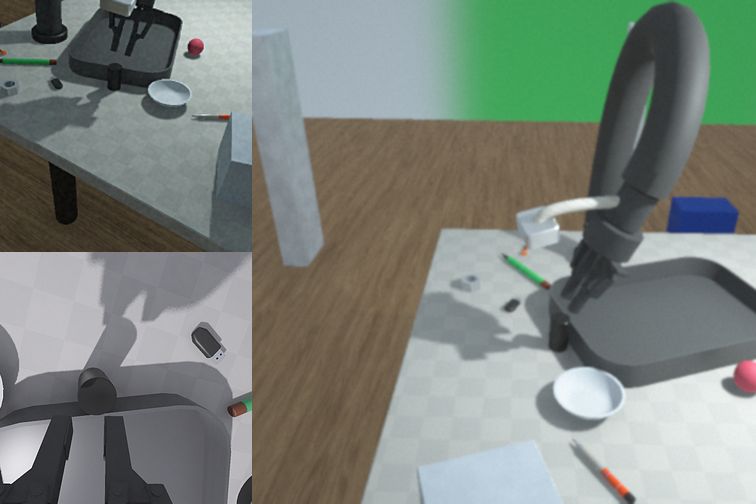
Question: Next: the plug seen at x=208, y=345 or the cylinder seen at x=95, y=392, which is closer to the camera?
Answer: Should be the cylinder.

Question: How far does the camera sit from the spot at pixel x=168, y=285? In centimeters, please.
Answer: 19 centimetres or so.

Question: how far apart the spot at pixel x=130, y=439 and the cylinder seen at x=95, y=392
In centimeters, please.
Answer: About 9 centimetres.

